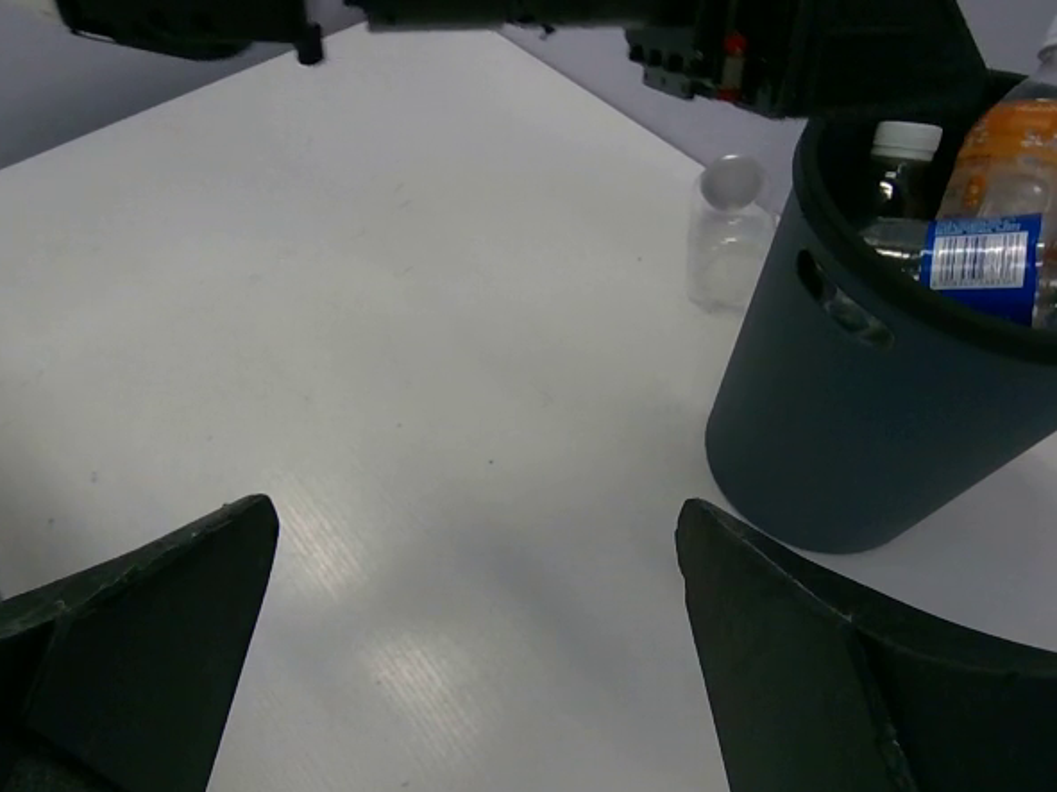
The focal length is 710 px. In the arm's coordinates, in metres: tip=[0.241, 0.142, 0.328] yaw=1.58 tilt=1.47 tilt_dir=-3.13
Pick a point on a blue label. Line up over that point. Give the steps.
Blue label: at (979, 260)
Spot straight below the gripper: (480, 758)
Gap right in the image ≈ 0.207 m
Gap up in the image ≈ 0.155 m
Image right, in the arm's axes = (cos(yaw), sin(yaw)) = (cos(1.58), sin(1.58)) = (-0.009, 1.000)
Image up, in the arm's axes = (-sin(yaw), cos(yaw)) = (-1.000, -0.009)
Move = gap right × image right + gap up × image up = 0.207 × (-0.009, 1.000) + 0.155 × (-1.000, -0.009) = (-0.157, 0.206) m
Goal = tip + move = (0.241, 0.142) + (-0.157, 0.206) = (0.084, 0.348) m
Length of the move = √((-0.157)² + 0.206²) = 0.259 m
Lined up before the move (within 0.02 m)? 0.259 ≥ 0.02, so no
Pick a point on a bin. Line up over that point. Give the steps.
Bin: at (845, 433)
Spot straight below the gripper: (480, 758)
Gap right in the image ≈ 0.188 m
Gap up in the image ≈ 0.134 m
Image right, in the arm's axes = (cos(yaw), sin(yaw)) = (cos(1.58), sin(1.58)) = (-0.009, 1.000)
Image up, in the arm's axes = (-sin(yaw), cos(yaw)) = (-1.000, -0.009)
Move = gap right × image right + gap up × image up = 0.188 × (-0.009, 1.000) + 0.134 × (-1.000, -0.009) = (-0.136, 0.187) m
Goal = tip + move = (0.241, 0.142) + (-0.136, 0.187) = (0.105, 0.329) m
Length of the move = √((-0.136)² + 0.187²) = 0.231 m
Lined up before the move (within 0.02 m)? 0.231 ≥ 0.02, so no
